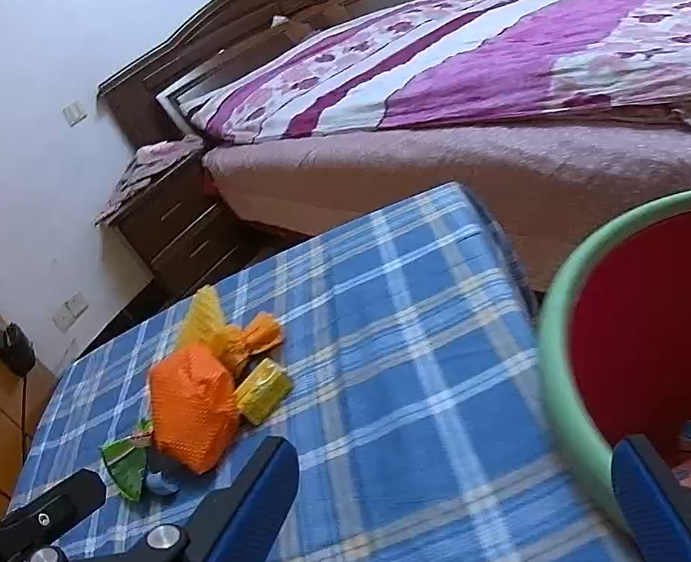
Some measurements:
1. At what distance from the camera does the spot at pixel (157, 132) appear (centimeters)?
192.0 centimeters
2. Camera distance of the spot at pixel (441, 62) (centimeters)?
106.8 centimeters
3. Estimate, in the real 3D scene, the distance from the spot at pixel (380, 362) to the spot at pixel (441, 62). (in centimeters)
99.5 centimeters
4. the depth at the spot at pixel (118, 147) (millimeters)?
1852 millimeters
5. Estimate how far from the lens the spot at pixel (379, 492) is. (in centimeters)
22.4 centimeters
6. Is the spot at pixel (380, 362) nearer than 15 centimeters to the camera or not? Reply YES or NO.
NO
